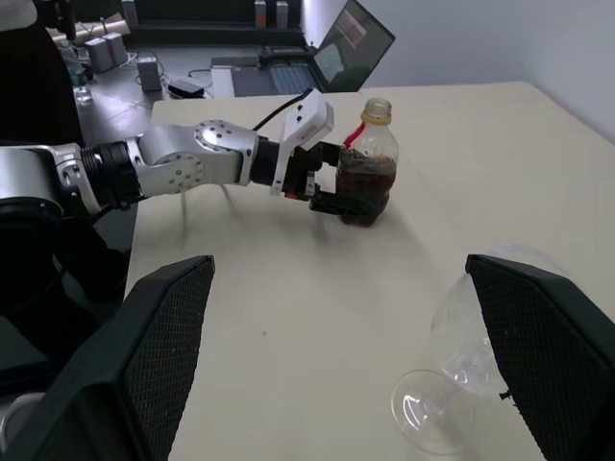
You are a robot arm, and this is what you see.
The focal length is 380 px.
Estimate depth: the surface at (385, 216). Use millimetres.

491 millimetres

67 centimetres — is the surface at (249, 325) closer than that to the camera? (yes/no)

yes

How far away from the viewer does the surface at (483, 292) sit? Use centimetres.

9.6 centimetres

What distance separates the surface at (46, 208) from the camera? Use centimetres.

31.5 centimetres

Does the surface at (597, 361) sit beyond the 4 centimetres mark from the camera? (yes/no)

yes

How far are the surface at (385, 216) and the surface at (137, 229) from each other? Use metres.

0.306 metres

